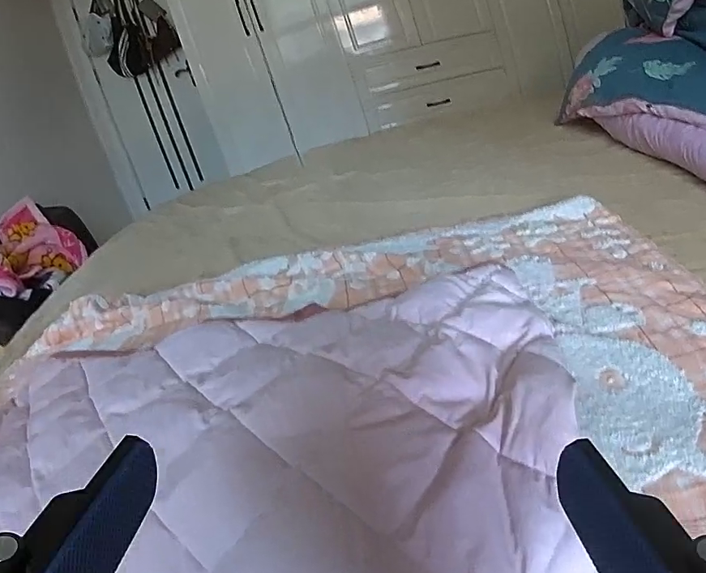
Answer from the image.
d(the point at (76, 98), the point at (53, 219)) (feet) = 4.3
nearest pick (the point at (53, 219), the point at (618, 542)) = point at (618, 542)
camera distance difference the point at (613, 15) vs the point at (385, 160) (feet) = 3.0
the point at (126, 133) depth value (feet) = 10.2
